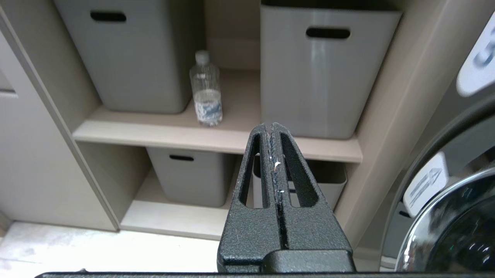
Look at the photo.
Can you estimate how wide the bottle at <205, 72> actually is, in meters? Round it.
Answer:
0.07 meters.
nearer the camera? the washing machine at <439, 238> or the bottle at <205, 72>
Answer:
The washing machine.
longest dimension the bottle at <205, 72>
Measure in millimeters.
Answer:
194 millimeters.
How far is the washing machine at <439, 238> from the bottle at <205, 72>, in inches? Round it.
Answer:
20 inches.
